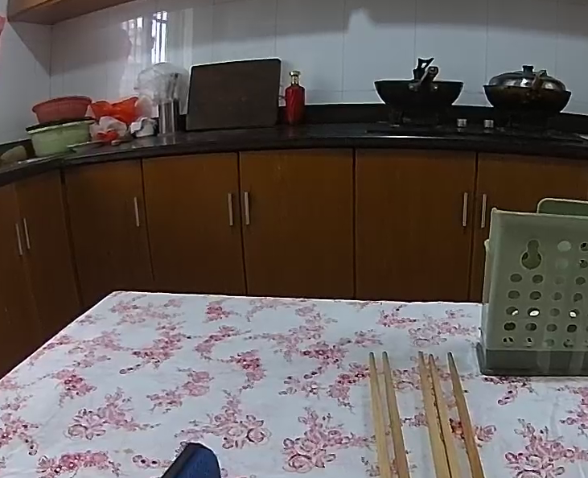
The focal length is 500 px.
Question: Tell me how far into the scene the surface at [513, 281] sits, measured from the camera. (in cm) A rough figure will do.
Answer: 36 cm

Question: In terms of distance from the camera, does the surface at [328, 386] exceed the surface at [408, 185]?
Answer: No

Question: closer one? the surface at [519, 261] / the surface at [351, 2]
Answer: The surface at [519, 261]

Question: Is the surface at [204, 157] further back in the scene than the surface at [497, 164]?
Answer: Yes

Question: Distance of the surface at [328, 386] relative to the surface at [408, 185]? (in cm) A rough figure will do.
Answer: 120 cm

